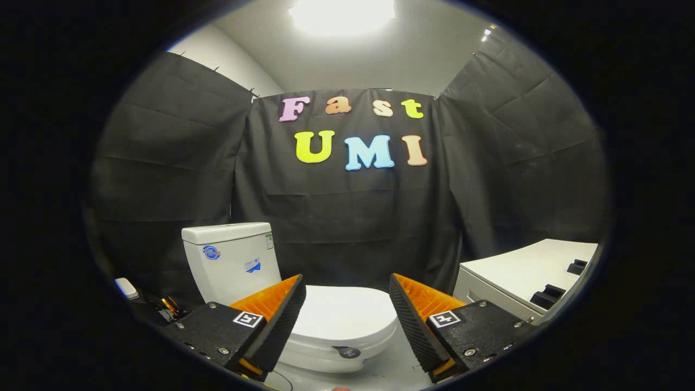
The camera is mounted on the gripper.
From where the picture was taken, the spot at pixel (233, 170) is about 1.254 m away.
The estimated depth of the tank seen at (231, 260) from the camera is 0.400 m.
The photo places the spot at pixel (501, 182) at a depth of 0.743 m.
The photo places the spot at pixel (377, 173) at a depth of 1.307 m.
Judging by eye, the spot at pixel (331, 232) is 1.263 m from the camera.
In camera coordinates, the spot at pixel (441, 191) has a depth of 1.198 m.
